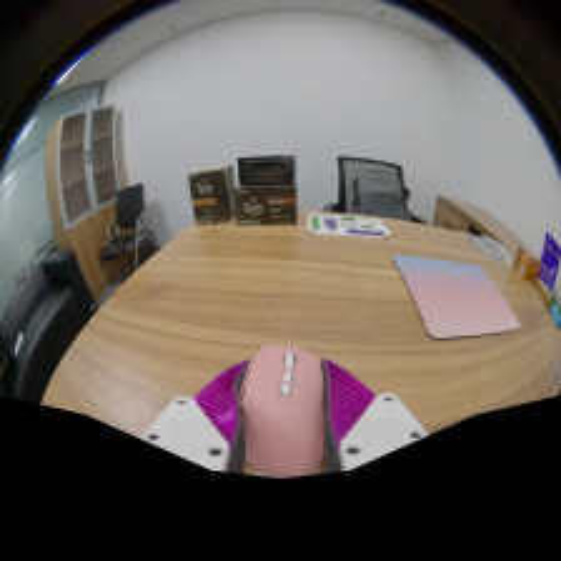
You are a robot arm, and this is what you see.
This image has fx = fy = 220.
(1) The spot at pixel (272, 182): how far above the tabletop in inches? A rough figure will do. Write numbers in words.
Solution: Four inches.
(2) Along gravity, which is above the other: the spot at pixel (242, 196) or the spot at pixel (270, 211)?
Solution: The spot at pixel (242, 196).
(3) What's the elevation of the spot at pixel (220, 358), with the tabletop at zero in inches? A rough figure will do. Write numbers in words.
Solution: Zero inches.
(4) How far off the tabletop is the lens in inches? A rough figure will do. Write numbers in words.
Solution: Seven inches.
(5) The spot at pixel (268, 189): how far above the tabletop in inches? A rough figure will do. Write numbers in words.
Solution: Four inches.
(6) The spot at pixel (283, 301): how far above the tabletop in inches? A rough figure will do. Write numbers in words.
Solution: Zero inches.
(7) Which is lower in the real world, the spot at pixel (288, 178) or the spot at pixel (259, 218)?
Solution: The spot at pixel (259, 218).
